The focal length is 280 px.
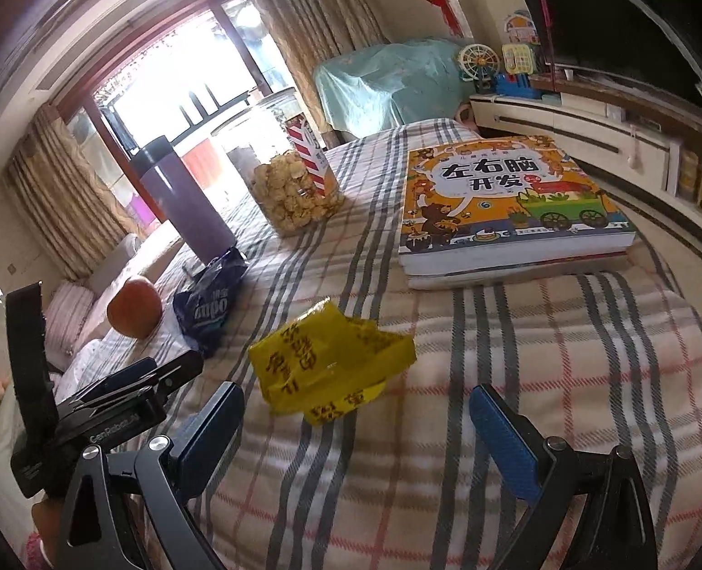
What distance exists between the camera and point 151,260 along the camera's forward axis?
1.149 m

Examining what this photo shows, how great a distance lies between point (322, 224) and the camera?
0.970ft

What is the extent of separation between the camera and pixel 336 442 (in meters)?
0.122

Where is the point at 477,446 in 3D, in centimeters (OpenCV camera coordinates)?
(5.2, 6.5, 9.2)

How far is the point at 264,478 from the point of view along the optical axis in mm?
119

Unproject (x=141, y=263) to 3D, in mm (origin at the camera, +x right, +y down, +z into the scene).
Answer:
(-1189, -147, 1266)

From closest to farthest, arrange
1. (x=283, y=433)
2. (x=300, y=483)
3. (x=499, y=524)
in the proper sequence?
1. (x=499, y=524)
2. (x=300, y=483)
3. (x=283, y=433)

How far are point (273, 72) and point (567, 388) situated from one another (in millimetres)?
2628

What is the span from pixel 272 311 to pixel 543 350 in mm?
194

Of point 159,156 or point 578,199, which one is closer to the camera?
point 578,199

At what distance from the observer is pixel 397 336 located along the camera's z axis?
0.111 meters

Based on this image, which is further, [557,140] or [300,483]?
[557,140]

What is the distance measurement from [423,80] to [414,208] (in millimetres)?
1561

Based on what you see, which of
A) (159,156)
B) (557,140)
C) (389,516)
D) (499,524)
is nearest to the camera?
(499,524)

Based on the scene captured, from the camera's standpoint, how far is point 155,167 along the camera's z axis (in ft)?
0.881

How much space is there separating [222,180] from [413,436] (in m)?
3.788

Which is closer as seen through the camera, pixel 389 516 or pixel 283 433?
pixel 389 516

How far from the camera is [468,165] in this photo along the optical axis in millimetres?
214

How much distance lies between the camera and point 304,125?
250 millimetres

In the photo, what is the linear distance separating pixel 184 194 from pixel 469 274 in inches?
13.26

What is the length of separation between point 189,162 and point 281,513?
384.9 cm

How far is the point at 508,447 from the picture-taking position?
6.6 cm

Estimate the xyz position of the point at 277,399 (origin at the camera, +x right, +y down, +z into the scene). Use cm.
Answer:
(-3.1, 4.7, 10.7)
